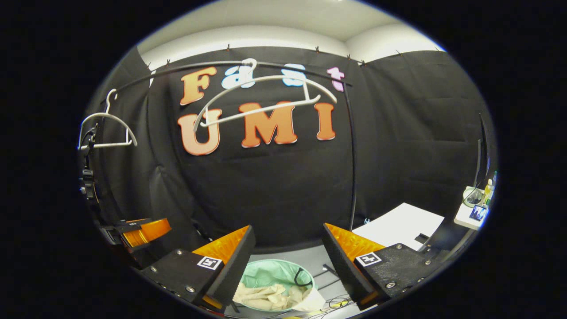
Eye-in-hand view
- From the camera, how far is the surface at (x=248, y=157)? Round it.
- Approximately 95 cm.
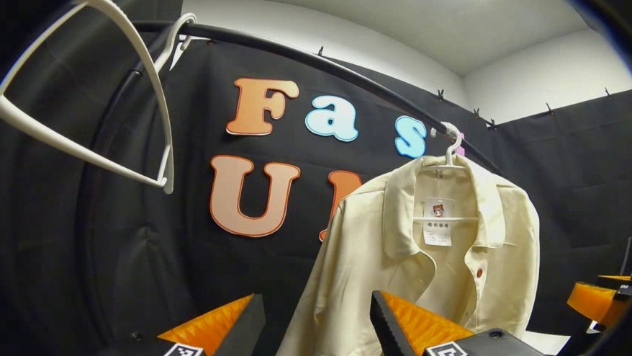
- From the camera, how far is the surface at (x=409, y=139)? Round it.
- Approximately 98 cm.
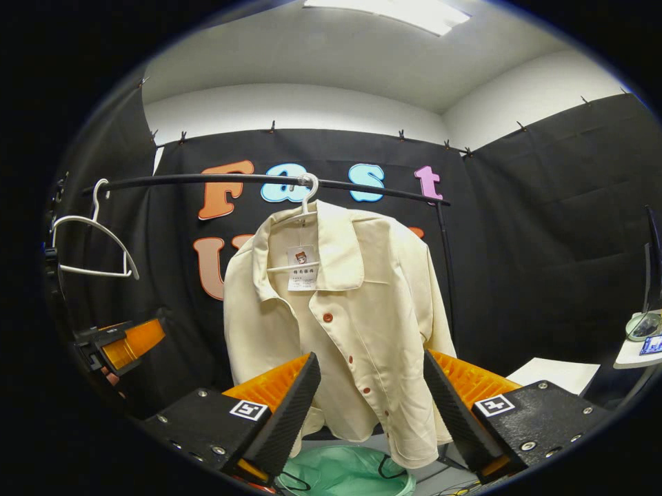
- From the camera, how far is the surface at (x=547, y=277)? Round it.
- Approximately 77 cm.
